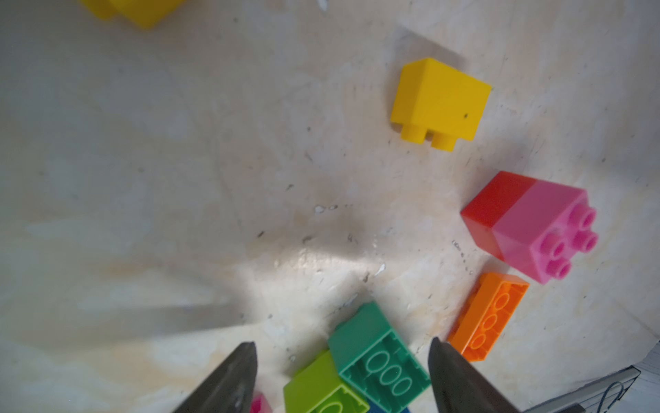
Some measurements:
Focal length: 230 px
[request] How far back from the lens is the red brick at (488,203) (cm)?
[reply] around 11.7 centimetres
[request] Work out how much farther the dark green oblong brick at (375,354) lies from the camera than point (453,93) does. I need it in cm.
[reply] around 2.8 centimetres
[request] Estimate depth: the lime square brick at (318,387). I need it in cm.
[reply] around 11.4 centimetres
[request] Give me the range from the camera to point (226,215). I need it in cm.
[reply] around 8.3 centimetres
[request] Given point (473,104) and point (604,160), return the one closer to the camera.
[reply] point (473,104)
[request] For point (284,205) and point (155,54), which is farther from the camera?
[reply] point (284,205)
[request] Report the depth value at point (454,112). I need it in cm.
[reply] around 8.4 centimetres
